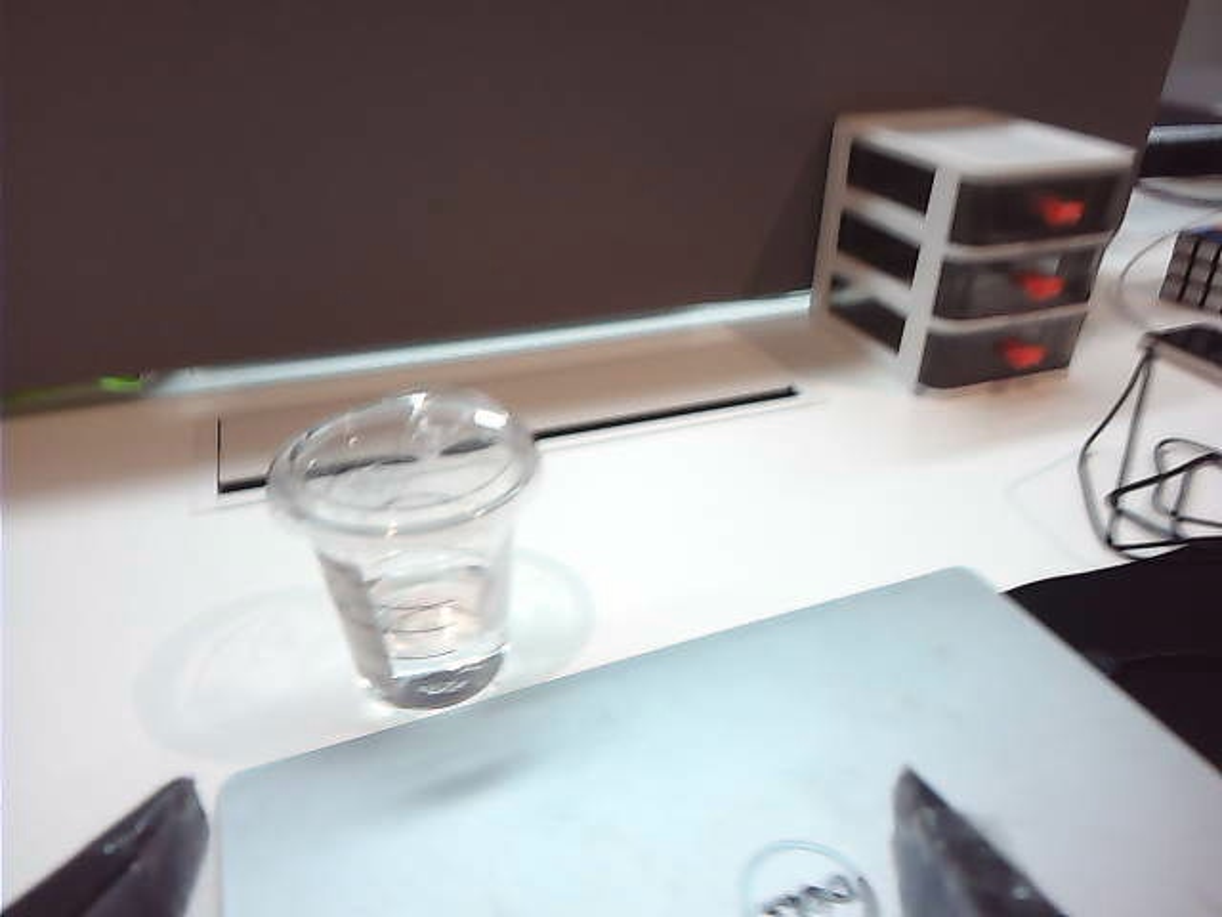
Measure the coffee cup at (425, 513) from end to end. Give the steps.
True span ≈ 11.7 cm
Edge pixels: (369, 403), (502, 661)
Span in pixels = √((502 − 369)² + (661 − 403)²) = 290 px
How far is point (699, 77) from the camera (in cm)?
57.8
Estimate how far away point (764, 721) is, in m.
0.32
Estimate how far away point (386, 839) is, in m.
0.27
